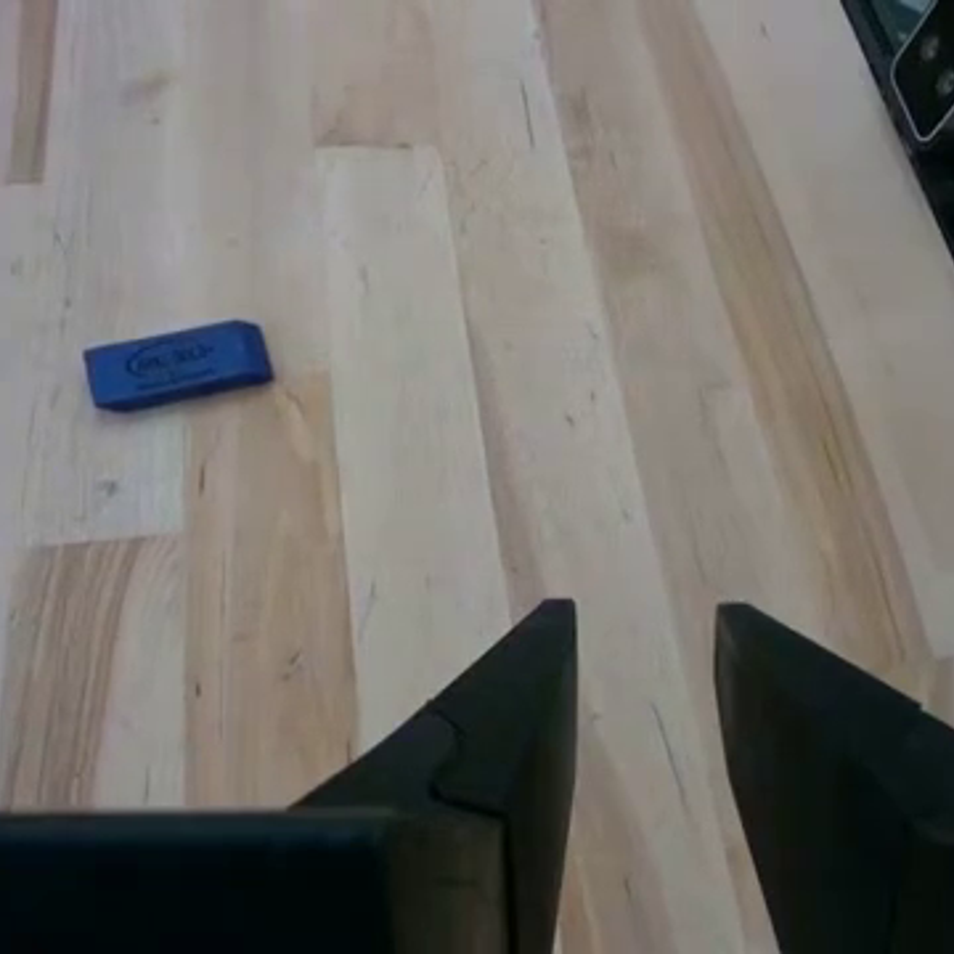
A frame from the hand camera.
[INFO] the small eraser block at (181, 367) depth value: 24.8 centimetres
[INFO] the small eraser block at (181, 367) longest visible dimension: 4.8 centimetres
